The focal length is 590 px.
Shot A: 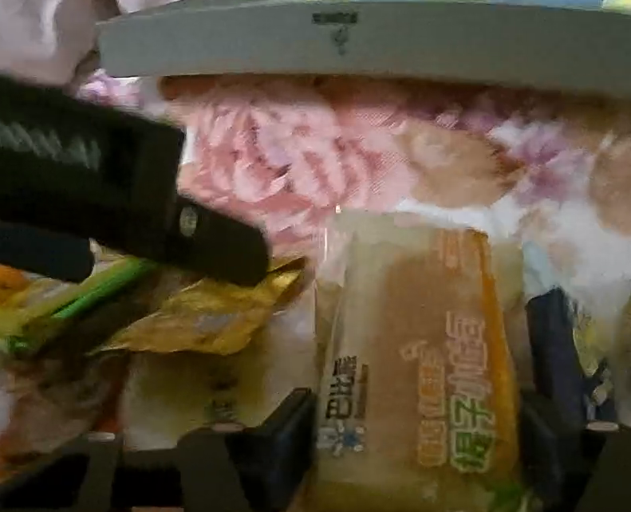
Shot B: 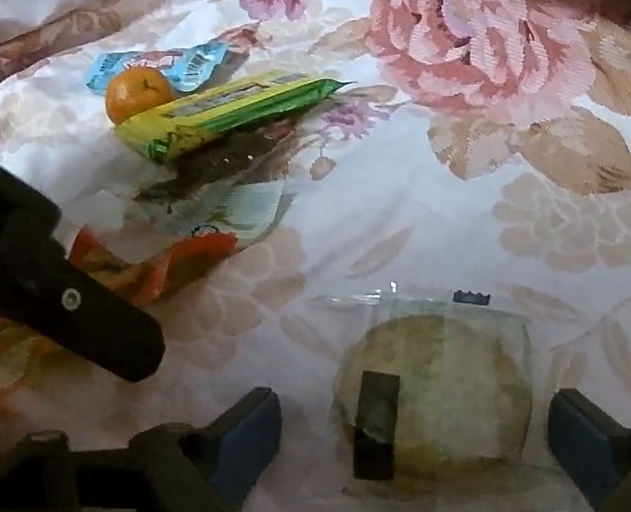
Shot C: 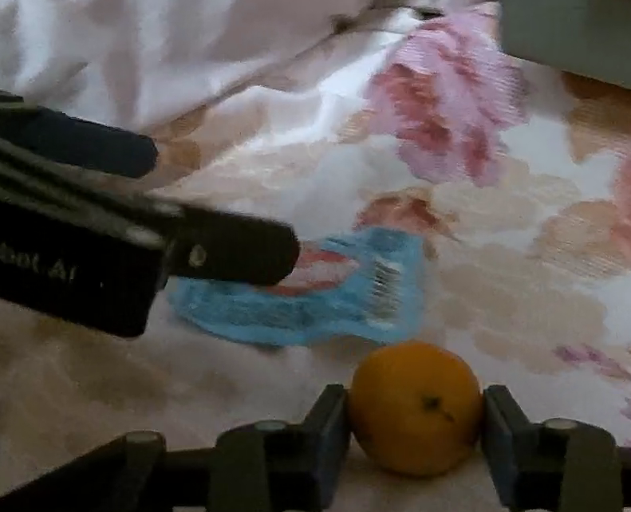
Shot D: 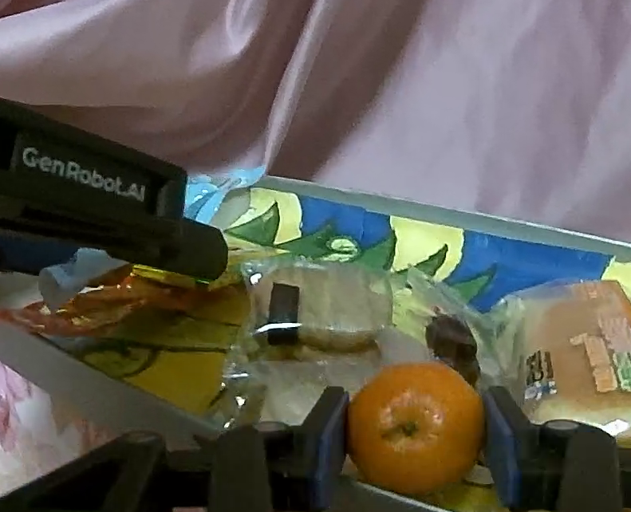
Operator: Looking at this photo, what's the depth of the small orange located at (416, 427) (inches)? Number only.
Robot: 4.9
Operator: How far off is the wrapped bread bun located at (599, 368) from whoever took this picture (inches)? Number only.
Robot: 6.1
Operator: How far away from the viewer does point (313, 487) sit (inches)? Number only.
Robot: 3.8
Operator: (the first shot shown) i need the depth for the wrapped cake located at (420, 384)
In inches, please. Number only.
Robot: 4.8
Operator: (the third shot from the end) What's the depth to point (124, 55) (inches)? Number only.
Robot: 13.5
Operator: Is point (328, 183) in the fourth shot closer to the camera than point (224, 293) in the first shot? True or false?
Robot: false
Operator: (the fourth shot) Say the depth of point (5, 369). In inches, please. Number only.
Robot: 12.5
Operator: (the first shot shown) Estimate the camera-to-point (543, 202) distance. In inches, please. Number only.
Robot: 10.1
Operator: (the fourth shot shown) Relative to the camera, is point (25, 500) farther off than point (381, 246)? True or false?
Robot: false
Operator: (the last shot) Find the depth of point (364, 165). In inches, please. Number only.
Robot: 19.9
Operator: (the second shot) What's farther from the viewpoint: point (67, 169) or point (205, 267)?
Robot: point (67, 169)
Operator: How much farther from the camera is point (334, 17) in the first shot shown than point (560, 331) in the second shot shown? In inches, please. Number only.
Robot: 2.9
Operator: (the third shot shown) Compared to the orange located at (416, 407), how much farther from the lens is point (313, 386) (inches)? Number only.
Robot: 2.2
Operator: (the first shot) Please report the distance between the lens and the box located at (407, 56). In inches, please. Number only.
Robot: 9.4
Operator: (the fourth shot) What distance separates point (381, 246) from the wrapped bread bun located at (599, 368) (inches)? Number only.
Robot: 9.8
